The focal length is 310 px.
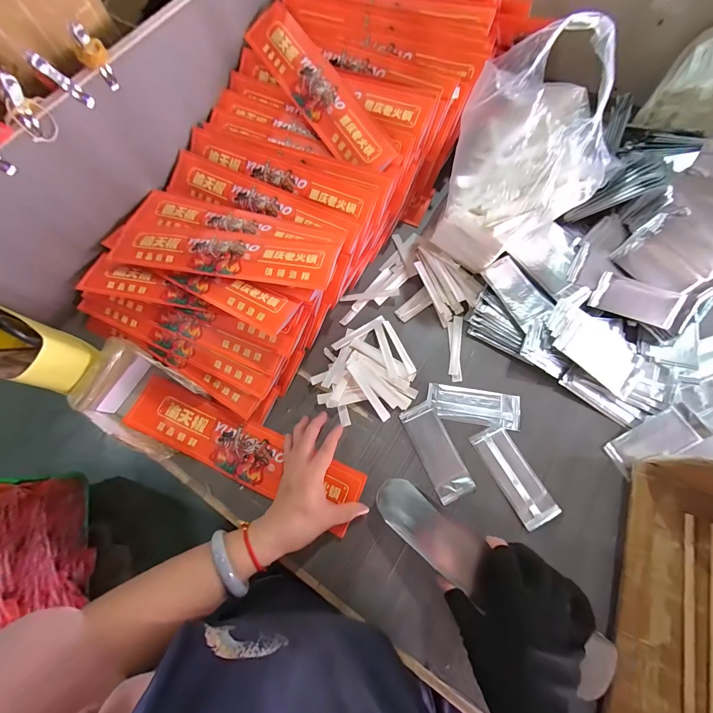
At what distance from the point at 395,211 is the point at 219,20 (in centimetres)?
37.1

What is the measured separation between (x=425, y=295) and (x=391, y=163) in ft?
0.62

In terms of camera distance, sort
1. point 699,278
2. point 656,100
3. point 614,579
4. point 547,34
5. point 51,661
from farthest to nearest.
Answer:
1. point 656,100
2. point 699,278
3. point 614,579
4. point 547,34
5. point 51,661

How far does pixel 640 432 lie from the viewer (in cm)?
40.8

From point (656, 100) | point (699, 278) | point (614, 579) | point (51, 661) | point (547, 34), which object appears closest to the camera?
point (51, 661)

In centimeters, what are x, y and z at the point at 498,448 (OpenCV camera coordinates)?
(18.8, 12.1, 40.9)

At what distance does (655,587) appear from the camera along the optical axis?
1.145 ft

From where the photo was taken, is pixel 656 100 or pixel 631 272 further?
pixel 656 100

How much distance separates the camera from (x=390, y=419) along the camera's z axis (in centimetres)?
42.7

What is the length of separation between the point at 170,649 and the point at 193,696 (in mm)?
38

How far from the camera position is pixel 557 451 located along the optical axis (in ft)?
1.34

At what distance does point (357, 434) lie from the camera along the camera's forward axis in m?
0.42

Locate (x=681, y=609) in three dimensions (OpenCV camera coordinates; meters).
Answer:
(0.358, 0.278, 0.341)

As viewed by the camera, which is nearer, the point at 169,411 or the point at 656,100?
the point at 169,411

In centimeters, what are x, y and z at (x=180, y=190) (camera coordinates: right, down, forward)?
(-28.2, -26.7, 49.8)

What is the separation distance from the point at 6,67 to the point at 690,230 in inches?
34.53

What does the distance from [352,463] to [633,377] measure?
1.283 feet

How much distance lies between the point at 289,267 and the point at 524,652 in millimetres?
454

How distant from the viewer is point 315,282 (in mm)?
394

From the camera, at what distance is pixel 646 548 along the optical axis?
13.86 inches

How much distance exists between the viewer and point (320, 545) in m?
0.38

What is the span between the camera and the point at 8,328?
329mm

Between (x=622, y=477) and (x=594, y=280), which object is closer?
(x=622, y=477)
